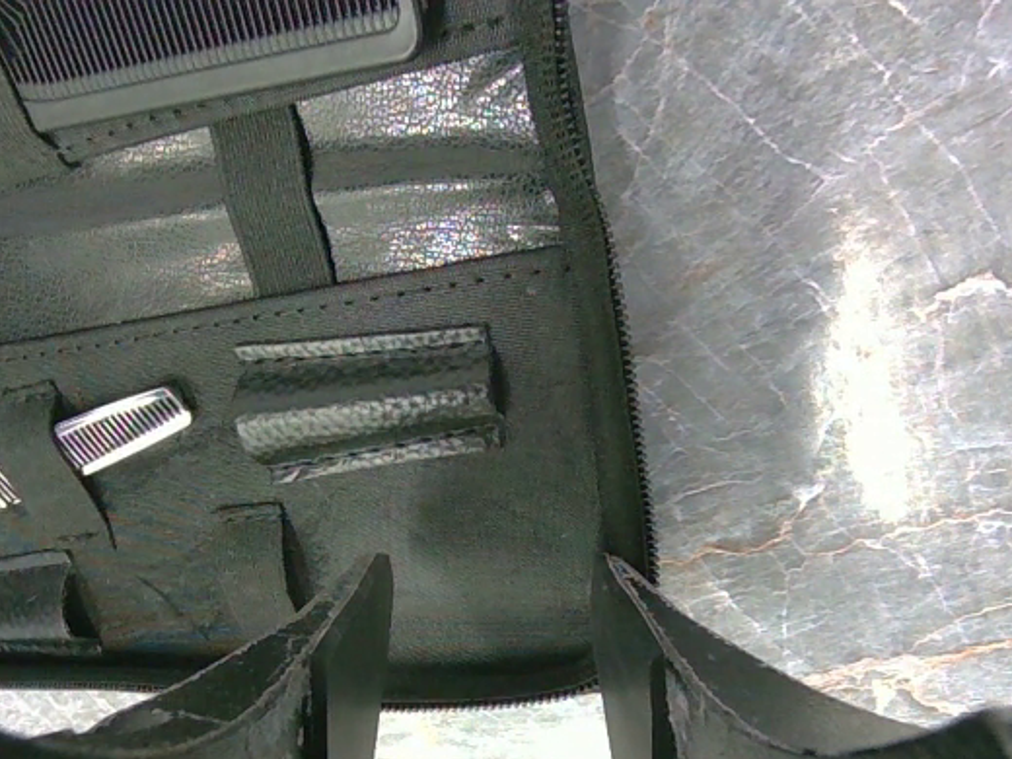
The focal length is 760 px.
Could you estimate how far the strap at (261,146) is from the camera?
13.6 cm.
